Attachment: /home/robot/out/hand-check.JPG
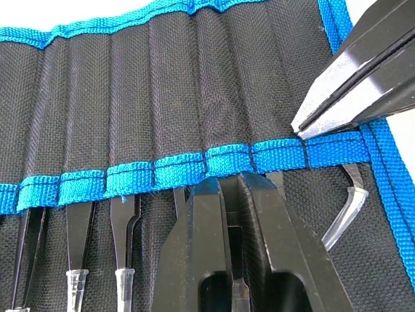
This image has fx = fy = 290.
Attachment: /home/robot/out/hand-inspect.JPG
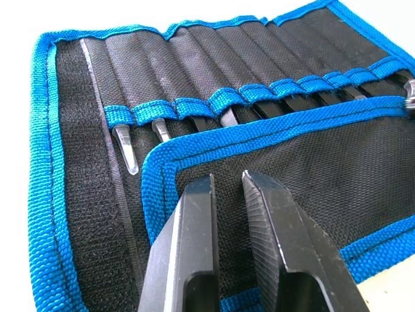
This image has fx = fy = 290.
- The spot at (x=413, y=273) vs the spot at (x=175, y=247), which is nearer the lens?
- the spot at (x=175, y=247)
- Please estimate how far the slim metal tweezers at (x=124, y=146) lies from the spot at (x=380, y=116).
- 11.8cm
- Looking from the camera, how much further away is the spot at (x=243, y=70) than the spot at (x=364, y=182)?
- 3.5cm
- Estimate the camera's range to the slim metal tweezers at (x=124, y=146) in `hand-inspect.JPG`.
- 10.6cm
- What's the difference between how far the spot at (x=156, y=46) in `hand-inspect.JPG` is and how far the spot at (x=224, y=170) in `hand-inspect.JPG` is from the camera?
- 4.5cm
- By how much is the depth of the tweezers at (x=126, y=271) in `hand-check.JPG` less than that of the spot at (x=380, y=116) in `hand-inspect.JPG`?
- 4.0cm
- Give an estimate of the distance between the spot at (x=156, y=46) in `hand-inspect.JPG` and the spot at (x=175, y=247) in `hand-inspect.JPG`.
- 11.7cm
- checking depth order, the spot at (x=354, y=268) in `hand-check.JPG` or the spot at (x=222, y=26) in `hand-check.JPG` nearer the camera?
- the spot at (x=354, y=268) in `hand-check.JPG`
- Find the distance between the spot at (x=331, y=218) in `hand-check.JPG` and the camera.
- 9.8cm
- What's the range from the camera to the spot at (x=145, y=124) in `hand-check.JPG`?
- 11.3cm
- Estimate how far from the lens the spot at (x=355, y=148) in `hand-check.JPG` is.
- 10.4cm
